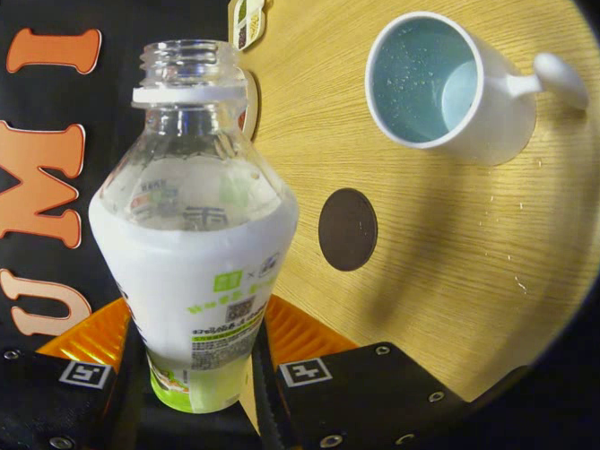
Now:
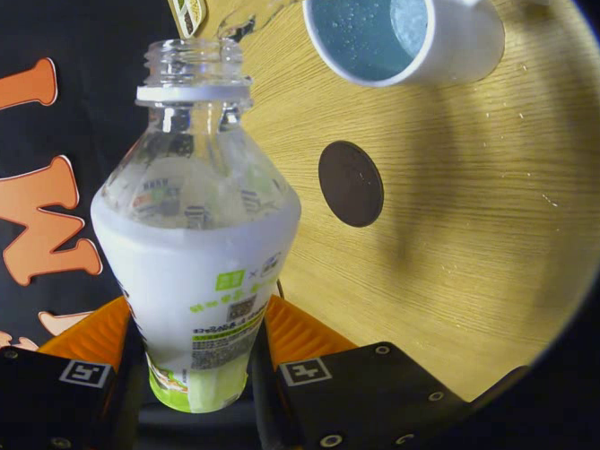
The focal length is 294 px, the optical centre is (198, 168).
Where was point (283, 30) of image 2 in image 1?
[334, 71]
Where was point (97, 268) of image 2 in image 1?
[75, 241]
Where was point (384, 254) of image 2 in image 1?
[359, 302]
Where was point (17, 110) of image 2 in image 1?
[51, 69]
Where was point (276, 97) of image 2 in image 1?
[305, 129]
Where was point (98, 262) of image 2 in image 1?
[78, 235]
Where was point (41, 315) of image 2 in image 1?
[2, 272]
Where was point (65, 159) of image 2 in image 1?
[81, 128]
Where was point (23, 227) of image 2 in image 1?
[18, 181]
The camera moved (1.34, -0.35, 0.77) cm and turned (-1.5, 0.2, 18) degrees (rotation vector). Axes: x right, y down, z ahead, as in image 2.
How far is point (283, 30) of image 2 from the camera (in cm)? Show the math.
Same point in image 1: (334, 71)
Lens distortion: too large to triangulate
Depth ≈ 29.1 cm
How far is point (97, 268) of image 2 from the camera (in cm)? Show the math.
Same point in image 1: (75, 241)
Lens distortion: too large to triangulate
Depth ≈ 70.2 cm
